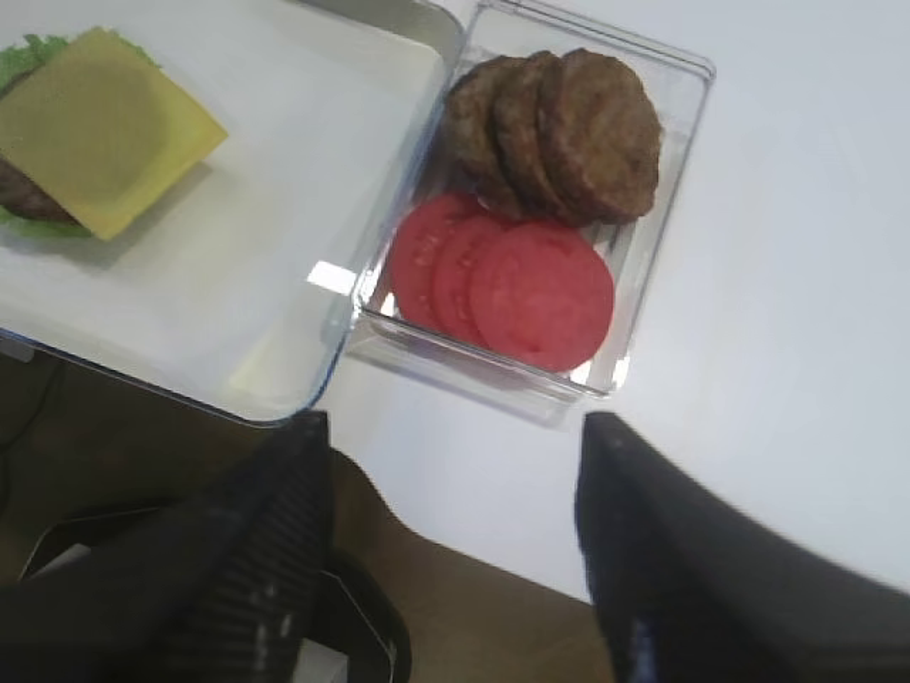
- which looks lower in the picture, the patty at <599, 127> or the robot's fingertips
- the robot's fingertips
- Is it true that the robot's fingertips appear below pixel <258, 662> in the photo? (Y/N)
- N
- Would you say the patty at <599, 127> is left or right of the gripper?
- right
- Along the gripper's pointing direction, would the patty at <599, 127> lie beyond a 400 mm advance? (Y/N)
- N
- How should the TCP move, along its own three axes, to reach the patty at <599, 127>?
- right: 75 mm, up: 34 mm and forward: 274 mm
